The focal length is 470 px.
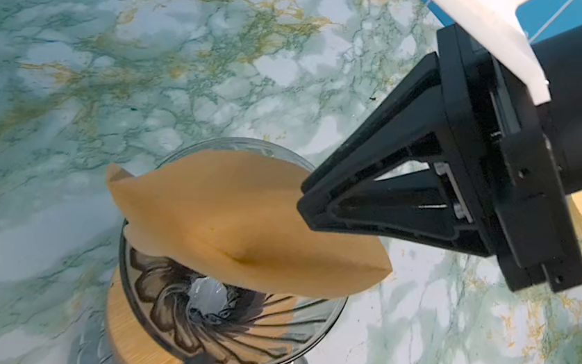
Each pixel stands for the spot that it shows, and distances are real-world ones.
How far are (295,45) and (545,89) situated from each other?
453 mm

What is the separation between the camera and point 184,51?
19.67 inches

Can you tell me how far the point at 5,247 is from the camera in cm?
38.8

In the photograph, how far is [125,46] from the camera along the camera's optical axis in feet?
1.574

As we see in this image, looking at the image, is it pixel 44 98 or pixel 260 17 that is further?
pixel 260 17

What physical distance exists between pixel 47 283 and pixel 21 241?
0.032m

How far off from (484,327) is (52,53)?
0.463m

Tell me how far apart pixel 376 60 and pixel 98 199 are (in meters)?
0.343

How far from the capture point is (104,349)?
0.345 metres

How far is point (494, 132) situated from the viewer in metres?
0.147

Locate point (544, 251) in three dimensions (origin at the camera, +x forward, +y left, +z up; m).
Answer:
(0.134, -0.078, -0.021)

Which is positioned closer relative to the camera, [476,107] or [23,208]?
[476,107]

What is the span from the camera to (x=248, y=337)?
0.959 ft

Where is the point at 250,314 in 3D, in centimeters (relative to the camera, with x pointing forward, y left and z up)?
(30.3, 1.8, -6.9)

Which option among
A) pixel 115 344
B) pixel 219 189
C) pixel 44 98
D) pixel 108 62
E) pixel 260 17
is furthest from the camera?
pixel 260 17

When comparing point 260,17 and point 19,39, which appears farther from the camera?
point 260,17

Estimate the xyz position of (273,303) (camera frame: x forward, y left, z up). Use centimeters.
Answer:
(30.6, 0.5, -6.5)

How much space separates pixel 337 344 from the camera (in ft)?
1.402

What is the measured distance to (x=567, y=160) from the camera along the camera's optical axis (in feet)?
0.446

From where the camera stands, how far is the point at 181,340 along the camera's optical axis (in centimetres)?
24.4

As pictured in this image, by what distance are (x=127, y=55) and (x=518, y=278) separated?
0.417m

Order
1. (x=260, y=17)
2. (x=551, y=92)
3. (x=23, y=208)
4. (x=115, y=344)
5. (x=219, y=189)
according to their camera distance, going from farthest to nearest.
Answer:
(x=260, y=17), (x=23, y=208), (x=115, y=344), (x=219, y=189), (x=551, y=92)

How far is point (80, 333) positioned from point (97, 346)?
28 millimetres
